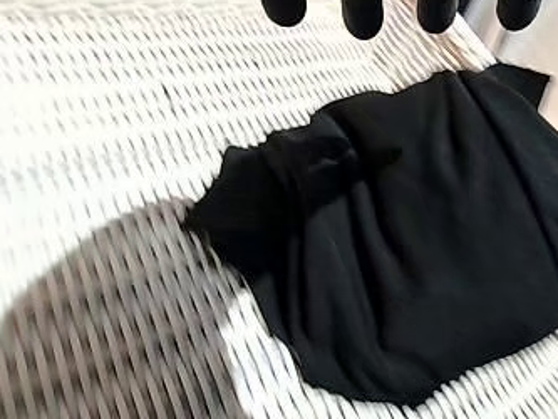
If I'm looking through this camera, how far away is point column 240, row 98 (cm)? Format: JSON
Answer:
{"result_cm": 32.7}
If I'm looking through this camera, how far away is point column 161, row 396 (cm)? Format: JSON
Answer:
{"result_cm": 22.9}
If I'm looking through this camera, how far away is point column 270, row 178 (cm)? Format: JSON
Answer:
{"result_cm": 27.4}
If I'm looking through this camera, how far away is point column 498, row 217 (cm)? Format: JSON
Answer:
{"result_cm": 25.9}
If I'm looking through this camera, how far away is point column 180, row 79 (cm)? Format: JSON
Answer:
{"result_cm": 32.0}
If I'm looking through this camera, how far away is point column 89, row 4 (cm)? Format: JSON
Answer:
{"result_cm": 32.6}
